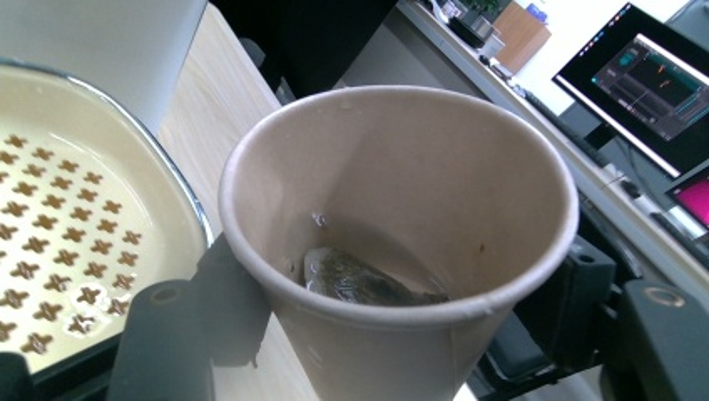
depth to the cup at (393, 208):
131 mm
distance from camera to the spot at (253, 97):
503 mm
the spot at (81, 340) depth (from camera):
128 mm
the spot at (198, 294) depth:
67 mm
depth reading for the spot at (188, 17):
221 mm
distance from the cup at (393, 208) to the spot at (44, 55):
197 mm
